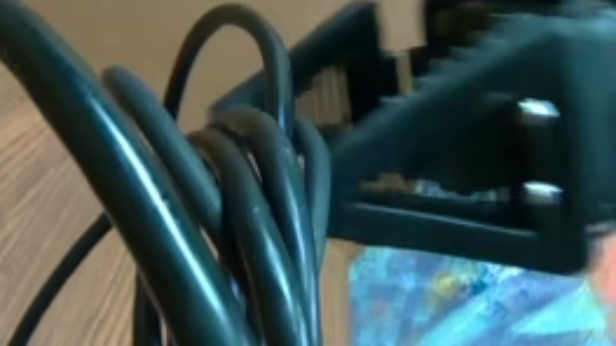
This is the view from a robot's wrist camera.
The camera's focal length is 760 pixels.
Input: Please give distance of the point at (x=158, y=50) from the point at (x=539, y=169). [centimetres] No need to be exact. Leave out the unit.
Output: 71
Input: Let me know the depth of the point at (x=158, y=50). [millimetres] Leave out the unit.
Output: 855
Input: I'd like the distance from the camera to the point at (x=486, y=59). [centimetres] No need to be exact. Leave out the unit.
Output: 19
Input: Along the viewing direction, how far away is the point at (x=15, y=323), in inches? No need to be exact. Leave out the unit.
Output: 23
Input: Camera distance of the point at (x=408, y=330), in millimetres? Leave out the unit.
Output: 1049
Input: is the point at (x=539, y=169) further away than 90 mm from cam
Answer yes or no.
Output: Yes
